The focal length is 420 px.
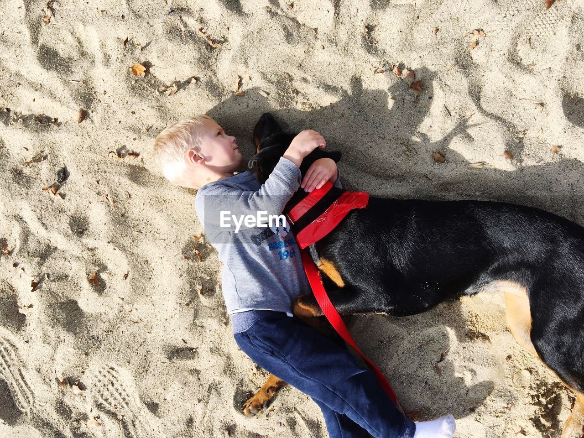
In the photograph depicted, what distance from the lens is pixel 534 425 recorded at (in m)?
3.25

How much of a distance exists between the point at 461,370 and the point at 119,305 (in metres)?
2.90

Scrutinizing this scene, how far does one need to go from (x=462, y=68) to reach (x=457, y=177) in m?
0.86

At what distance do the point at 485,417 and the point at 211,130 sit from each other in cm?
314

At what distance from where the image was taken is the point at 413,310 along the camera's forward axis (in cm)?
303

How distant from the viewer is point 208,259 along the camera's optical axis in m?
3.65

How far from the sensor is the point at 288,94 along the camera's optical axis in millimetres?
3527

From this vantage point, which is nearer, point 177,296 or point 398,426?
point 398,426

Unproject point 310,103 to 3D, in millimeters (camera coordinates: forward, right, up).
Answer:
(3527, 155, 968)

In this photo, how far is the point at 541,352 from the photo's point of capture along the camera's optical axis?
2939 mm

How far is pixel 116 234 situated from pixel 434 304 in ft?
8.67

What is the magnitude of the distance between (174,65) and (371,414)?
313 cm

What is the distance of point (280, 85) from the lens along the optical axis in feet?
11.5

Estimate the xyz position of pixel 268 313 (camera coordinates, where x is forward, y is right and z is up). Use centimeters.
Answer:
(309, -17, -69)

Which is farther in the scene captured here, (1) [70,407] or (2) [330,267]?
(1) [70,407]

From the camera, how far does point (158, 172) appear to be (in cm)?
365

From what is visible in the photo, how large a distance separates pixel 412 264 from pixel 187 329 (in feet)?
6.36

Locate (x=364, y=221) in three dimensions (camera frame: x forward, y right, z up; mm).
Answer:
(2932, 503, -14)

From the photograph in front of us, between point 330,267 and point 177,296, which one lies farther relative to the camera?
point 177,296

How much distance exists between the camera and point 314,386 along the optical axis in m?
2.96

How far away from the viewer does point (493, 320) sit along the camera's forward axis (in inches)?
136
